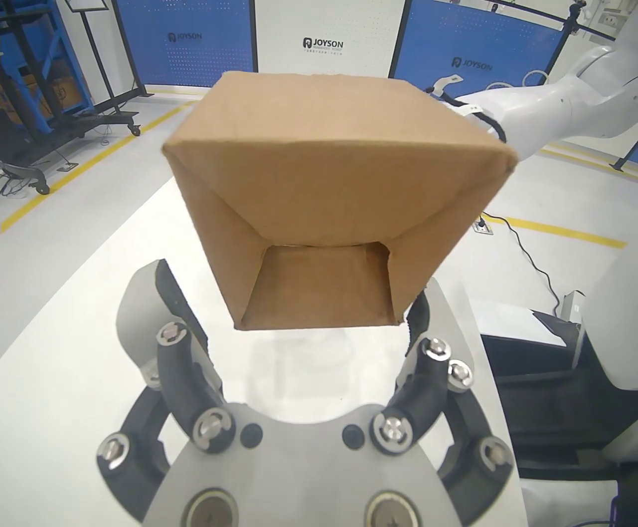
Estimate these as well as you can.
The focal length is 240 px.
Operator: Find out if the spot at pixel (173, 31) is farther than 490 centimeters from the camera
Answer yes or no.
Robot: no
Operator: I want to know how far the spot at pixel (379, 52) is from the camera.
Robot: 226 centimeters
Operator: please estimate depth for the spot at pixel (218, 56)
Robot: 251 centimeters
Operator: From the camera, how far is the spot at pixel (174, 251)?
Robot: 38 centimeters
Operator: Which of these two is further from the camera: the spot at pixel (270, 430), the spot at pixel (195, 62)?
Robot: the spot at pixel (195, 62)
